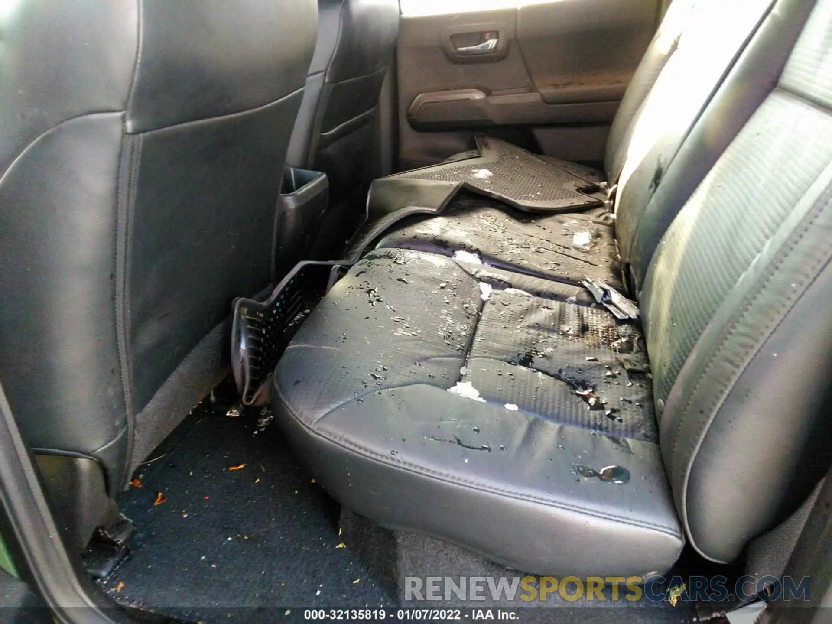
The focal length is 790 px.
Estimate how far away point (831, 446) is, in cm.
78.8
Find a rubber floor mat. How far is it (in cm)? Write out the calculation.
Position in the image: (514, 178)
Edge pixels: (388, 177), (604, 195)
Size in the image = √((604 − 388)² + (195 − 177)²) = 217 px
True size ≈ 44.0 cm
Depth = focal length × true size / size in the image = 790 × 44.0 / 217 = 160.2 cm
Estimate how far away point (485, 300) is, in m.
1.150
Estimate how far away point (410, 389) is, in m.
0.924
